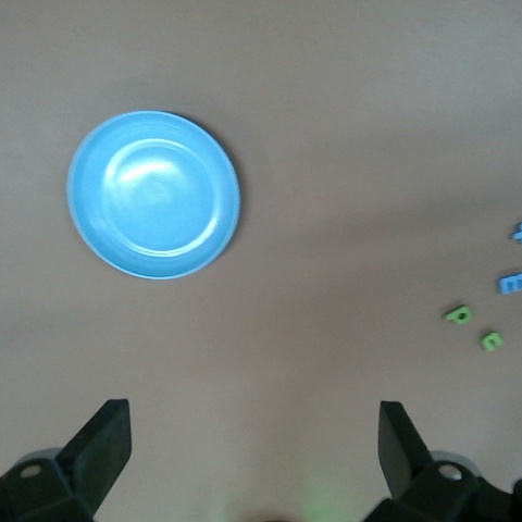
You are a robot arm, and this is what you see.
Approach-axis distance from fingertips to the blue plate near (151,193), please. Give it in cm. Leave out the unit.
36.4
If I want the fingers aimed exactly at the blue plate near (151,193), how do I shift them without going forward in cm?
left: 14.9; up: 12.0
